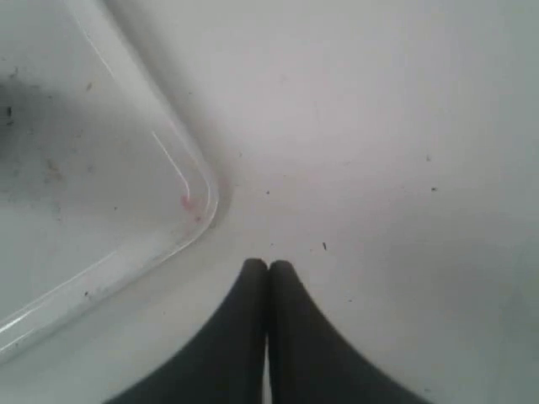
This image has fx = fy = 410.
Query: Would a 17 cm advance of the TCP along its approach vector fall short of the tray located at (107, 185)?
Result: no
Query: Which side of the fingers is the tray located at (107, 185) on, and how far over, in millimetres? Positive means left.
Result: 91
